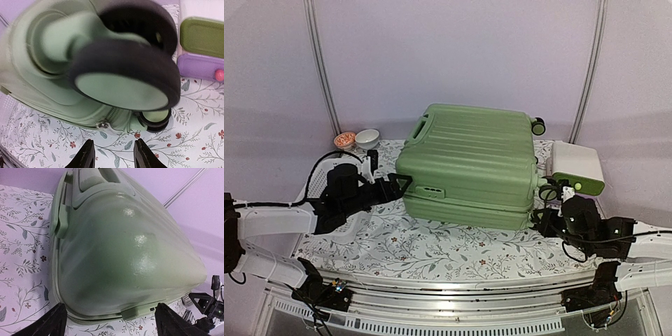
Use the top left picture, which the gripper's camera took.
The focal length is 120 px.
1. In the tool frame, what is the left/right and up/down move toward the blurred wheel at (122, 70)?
Right 0.2 centimetres; up 7.5 centimetres
